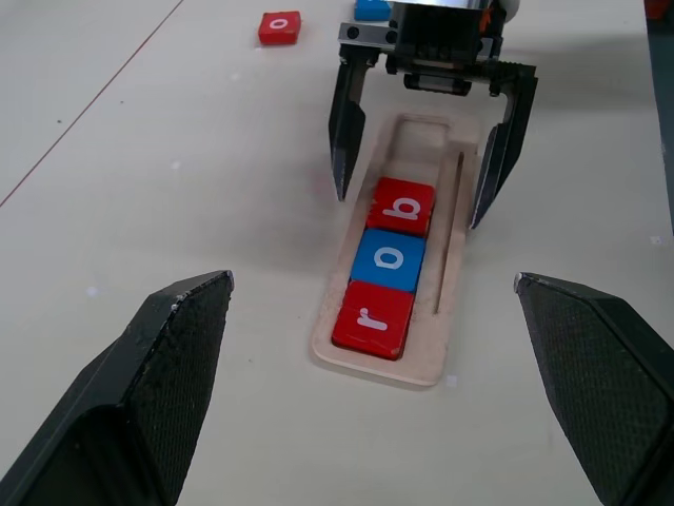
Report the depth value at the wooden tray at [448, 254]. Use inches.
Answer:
8.0 inches.
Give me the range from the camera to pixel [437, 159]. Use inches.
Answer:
9.4 inches.
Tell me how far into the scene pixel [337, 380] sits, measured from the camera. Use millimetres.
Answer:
178 millimetres.
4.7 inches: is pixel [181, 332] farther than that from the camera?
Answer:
No.
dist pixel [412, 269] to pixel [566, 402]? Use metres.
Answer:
0.118 metres.
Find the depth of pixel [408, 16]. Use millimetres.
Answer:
175 millimetres.
